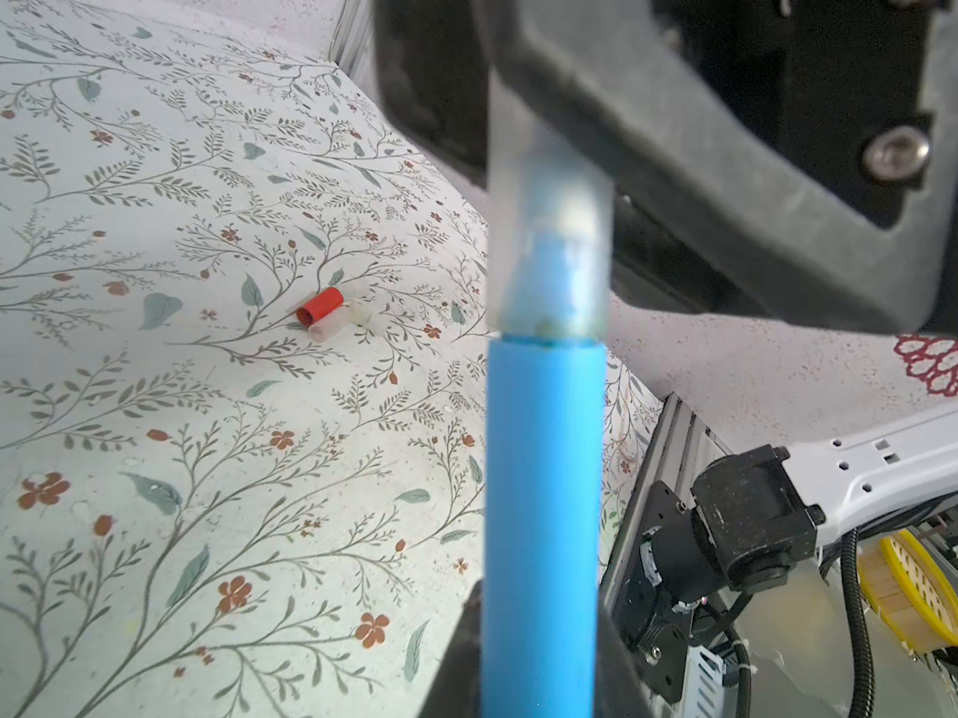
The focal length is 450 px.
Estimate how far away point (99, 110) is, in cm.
36.6
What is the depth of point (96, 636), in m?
0.19
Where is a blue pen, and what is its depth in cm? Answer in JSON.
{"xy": [550, 659], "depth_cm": 5.7}
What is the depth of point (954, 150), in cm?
7.0
